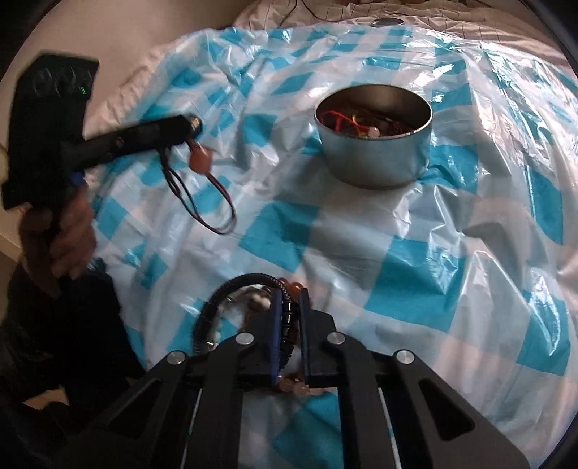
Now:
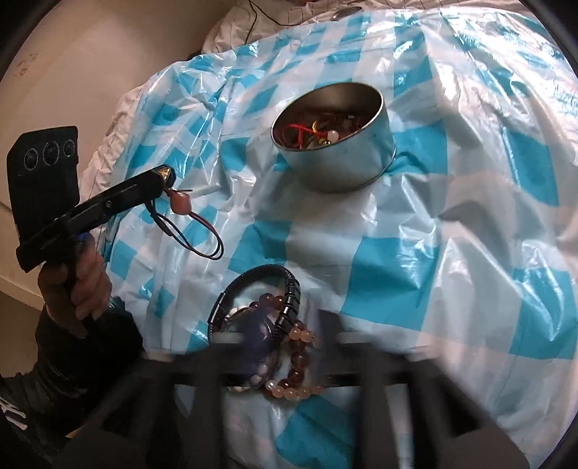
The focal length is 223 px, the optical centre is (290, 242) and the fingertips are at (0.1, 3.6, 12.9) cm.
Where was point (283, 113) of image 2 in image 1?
[326, 97]
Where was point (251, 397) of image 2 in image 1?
[252, 391]
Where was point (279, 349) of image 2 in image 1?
[291, 344]
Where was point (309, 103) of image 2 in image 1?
[351, 96]
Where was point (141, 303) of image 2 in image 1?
[126, 269]
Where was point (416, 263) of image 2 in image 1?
[443, 270]
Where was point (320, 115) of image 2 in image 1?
[359, 111]
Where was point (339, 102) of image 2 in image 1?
[382, 103]
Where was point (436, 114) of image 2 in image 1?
[471, 138]
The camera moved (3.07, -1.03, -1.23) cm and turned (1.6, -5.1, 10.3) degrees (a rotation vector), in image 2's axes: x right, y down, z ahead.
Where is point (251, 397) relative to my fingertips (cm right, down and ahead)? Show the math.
Same point in image 1: (252, 391)
Lens distortion: too large to triangulate
Depth: about 13.0 cm
Right of the camera: about -2.8 cm
Down from the camera: about 11.2 cm
From the fingertips = (right, down, depth) - fingertips = (-2.8, 11.2, 13.0) - (0.1, 3.6, 12.9) = (-2.9, 7.6, 0.1) cm
Between the fingers? no
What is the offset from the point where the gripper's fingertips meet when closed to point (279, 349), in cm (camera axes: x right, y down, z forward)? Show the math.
Same point in image 1: (291, 344)
Lens distortion: small
Corrected for the turn = (291, 344) rotated by (-1.6, 5.1, -10.3) degrees = (330, 349)
Parallax in x = 330 - 279 = 51 px
Pixels from centre = 330 - 290 = 40 px
Depth = (focal length * move right - pixels from centre * move ahead) / parallax = (223 * 3.07 - 40 * (-1.23)) / 51 = (684.61 - (-49.2)) / 51 = 733.81 / 51 = 14.4 cm
Right of the camera: about -0.8 cm
Down from the camera: about 7.6 cm
From the fingertips = (right, down, depth) - fingertips = (-0.8, 7.6, 14.4) - (0.1, 3.6, 12.9) = (-0.9, 4.0, 1.5) cm
Between the fingers? no
